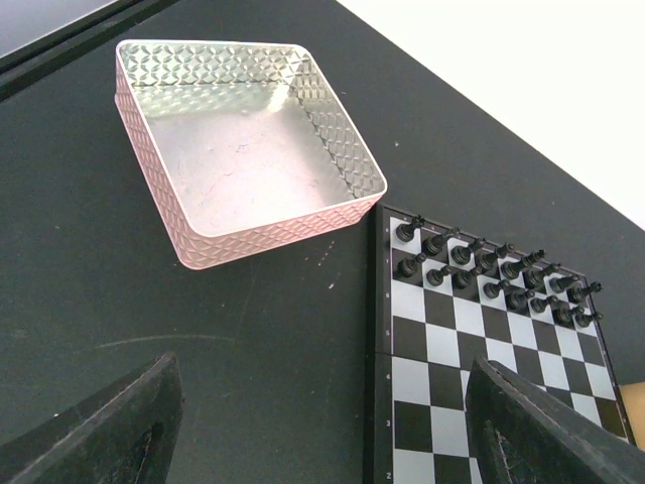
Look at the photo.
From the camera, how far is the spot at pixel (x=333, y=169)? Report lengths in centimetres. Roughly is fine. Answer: Roughly 37 cm.
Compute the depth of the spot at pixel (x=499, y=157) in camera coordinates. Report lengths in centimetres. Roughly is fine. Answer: Close to 52 cm.
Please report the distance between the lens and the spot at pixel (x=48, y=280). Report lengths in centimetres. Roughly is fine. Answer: 24 cm, roughly.
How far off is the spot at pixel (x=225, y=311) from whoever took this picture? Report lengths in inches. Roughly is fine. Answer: 11 in from the camera.
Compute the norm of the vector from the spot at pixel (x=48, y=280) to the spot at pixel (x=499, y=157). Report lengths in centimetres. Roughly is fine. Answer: About 51 cm, straight-line.
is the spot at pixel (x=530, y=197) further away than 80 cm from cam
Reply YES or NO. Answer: NO
